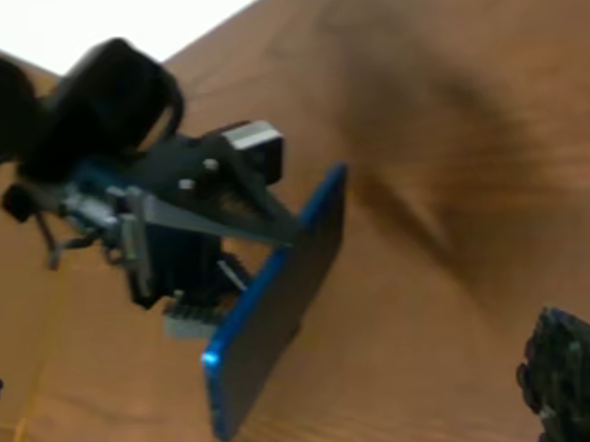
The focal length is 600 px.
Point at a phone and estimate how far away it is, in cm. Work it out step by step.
Position in the image: (261, 324)
Edges: (211, 408), (347, 177)
Apparent size = sqrt((347 - 211)**2 + (408 - 177)**2) = 268 px
True size ~ 14.9 cm
Depth = focal length * true size / apparent size = 600 * 14.9 / 268 = 33.4 cm
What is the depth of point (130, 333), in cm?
76.4
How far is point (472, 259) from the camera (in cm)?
41.1
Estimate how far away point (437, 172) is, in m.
0.461
